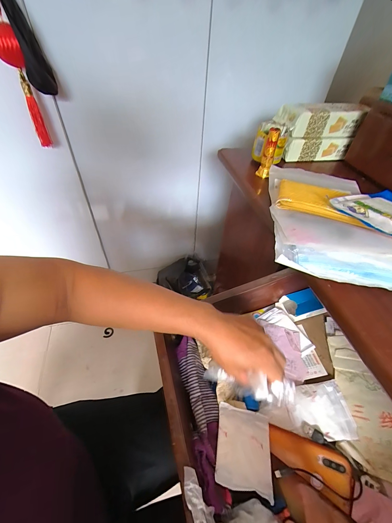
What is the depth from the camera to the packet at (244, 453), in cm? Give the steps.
Opposite edges: (221, 402), (273, 503)
Actual span across the line of sight ≈ 14.9 cm
Span in the image = sqrt((273 - 221)^2 + (503 - 402)^2) = 114 px
Focal length ≈ 230 px
Depth = focal length * actual span / span in the image = 230 * 14.9 / 114 = 30.1 cm
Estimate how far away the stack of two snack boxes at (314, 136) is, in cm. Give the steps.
Opposite edges: (273, 117), (366, 113)
Actual span across the line of sight ≈ 21.1 cm
Span in the image = sqrt((366 - 273)^2 + (117 - 113)^2) = 93 px
Depth = focal length * actual span / span in the image = 230 * 21.1 / 93 = 52.2 cm
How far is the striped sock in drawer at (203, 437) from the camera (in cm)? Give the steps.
Opposite edges: (190, 338), (219, 515)
Actual span across the line of sight ≈ 25.1 cm
Span in the image = sqrt((219 - 190)^2 + (515 - 338)^2) = 179 px
Depth = focal length * actual span / span in the image = 230 * 25.1 / 179 = 32.3 cm
